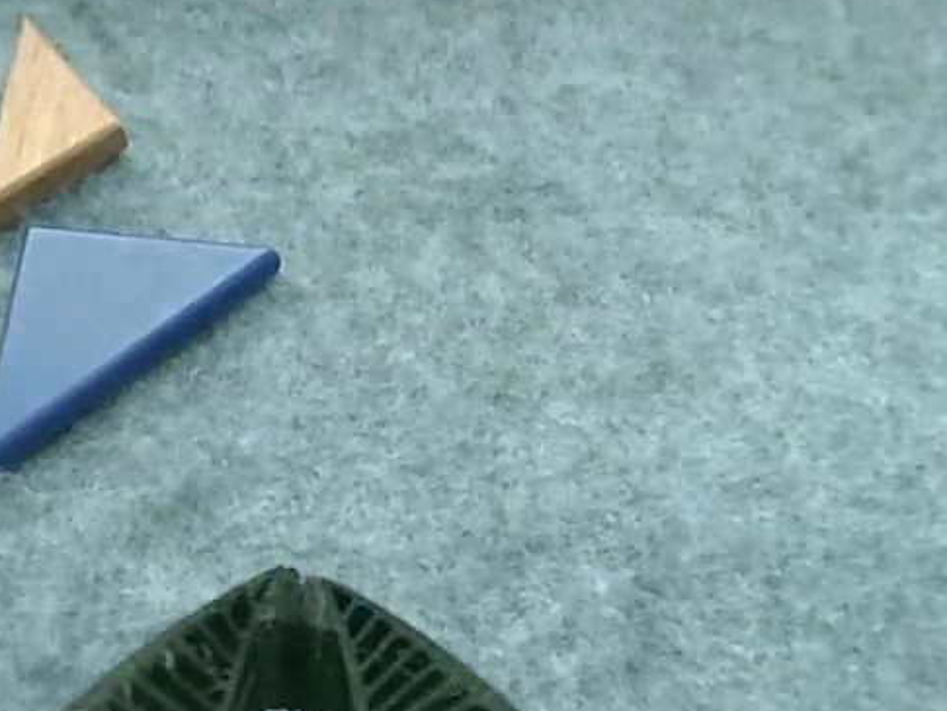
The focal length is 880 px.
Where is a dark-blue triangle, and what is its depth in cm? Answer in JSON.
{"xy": [106, 301], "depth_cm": 16.0}
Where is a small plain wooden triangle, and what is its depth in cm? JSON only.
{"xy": [53, 135], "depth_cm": 17.2}
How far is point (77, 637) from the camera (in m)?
0.149
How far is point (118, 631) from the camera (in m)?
0.149
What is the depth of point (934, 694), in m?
0.153
